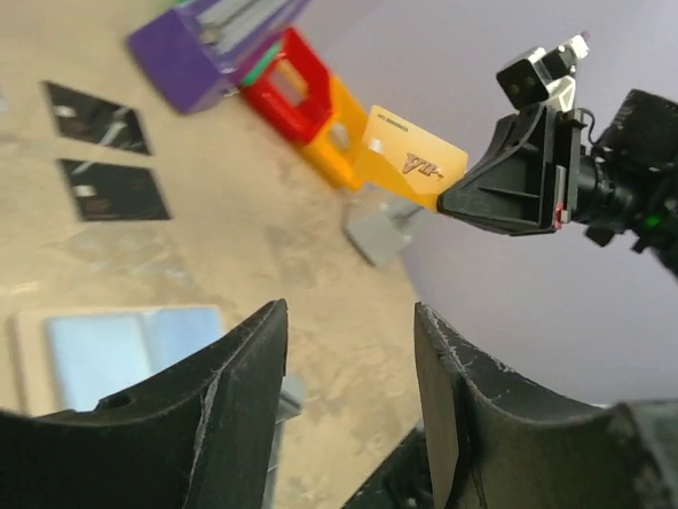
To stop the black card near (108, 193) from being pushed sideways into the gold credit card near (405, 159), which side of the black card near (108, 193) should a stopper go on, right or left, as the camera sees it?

right

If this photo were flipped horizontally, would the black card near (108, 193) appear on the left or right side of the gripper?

right

